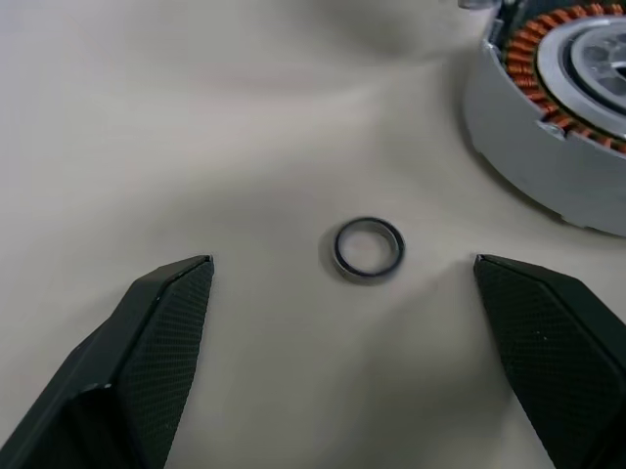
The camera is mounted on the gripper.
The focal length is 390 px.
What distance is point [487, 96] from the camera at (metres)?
0.111m

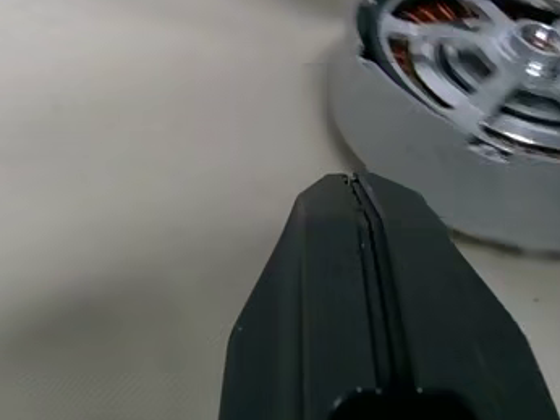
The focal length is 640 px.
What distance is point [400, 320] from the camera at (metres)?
0.063m

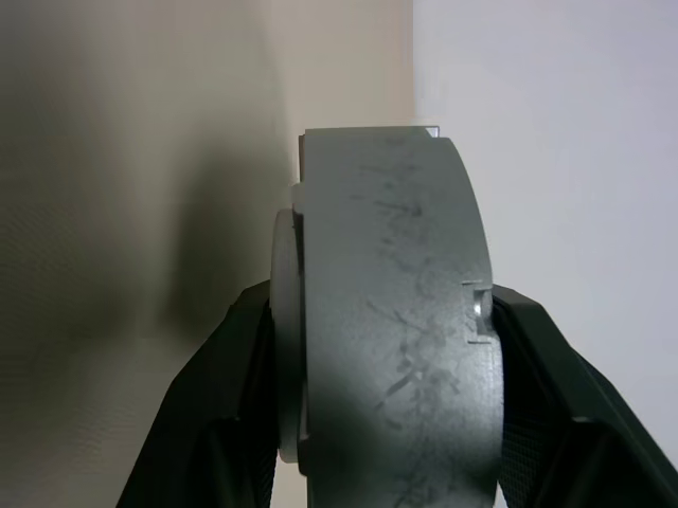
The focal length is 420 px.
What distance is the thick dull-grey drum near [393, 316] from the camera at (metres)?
0.063m

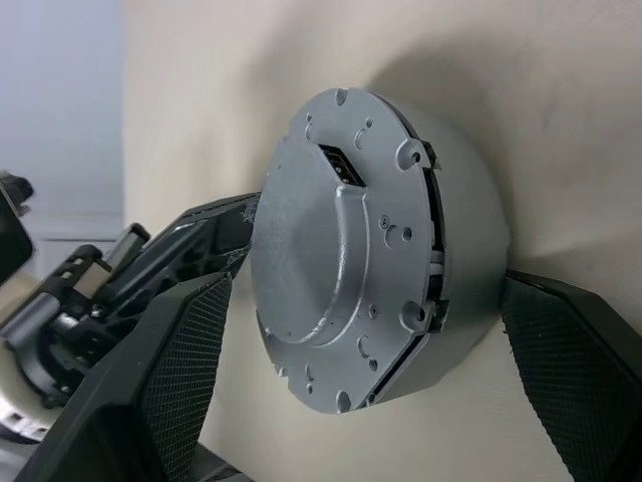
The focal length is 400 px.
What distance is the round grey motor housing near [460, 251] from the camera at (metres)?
0.081m

